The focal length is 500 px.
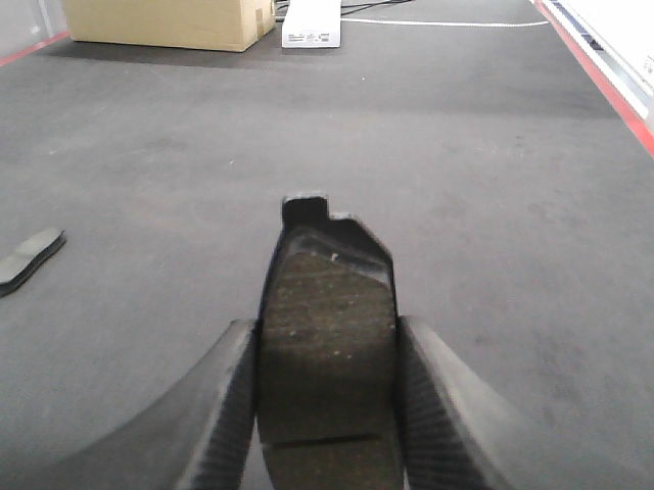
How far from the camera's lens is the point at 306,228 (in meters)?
0.117

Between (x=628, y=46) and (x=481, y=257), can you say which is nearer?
(x=481, y=257)

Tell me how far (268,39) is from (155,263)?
0.897m

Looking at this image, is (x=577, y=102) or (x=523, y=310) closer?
(x=523, y=310)

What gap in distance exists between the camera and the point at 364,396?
115 mm

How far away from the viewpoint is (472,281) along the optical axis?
20.56 inches

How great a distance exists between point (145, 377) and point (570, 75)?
99.8 centimetres

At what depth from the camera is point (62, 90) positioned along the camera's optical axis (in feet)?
3.269

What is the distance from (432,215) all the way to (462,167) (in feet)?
0.457

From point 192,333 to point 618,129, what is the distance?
0.740m

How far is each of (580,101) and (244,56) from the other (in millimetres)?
714

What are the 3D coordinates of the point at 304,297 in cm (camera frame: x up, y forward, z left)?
(-1.6, 11.3, 0.5)

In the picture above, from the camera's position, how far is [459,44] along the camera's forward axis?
1.240 meters

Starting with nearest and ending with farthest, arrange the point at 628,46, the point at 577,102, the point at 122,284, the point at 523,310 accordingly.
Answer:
the point at 523,310, the point at 122,284, the point at 577,102, the point at 628,46

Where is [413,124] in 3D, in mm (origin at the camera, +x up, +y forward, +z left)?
(177, 852, -148)

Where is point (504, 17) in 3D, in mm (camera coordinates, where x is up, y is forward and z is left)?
(596, 1434, -505)

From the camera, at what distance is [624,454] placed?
36.6 centimetres

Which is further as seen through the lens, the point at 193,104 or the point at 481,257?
the point at 193,104

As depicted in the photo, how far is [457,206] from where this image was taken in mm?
637

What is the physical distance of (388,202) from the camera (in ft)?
2.127

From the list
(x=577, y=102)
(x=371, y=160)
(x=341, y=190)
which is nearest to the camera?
(x=341, y=190)

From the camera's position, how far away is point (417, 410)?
0.324ft

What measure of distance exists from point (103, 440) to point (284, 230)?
57mm
